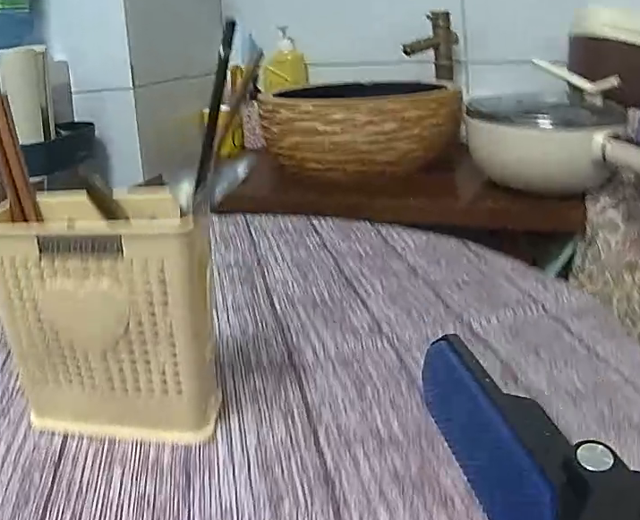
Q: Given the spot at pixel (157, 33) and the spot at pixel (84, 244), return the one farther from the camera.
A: the spot at pixel (157, 33)
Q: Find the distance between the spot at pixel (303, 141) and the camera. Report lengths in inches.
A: 35.0 inches
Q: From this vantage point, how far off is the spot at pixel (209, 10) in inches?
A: 47.1 inches
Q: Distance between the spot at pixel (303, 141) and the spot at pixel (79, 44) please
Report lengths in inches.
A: 19.9 inches
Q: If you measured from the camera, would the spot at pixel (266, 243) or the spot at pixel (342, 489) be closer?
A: the spot at pixel (342, 489)
